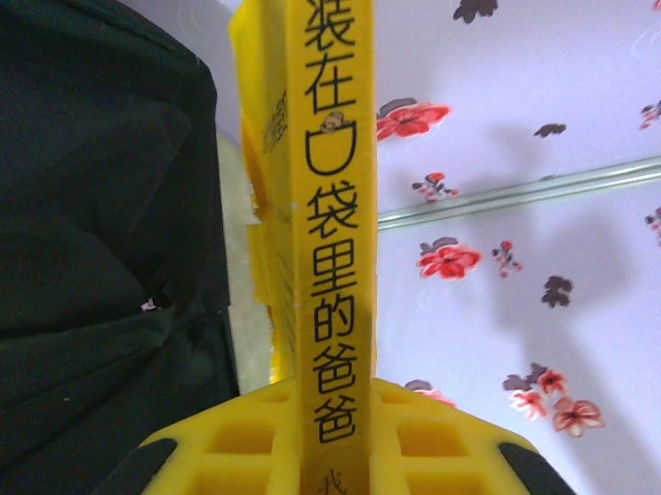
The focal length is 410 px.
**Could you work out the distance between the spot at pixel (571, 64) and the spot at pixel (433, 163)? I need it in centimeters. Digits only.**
23.8

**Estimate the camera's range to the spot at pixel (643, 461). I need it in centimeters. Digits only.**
58.0

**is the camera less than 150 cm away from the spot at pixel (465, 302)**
Yes

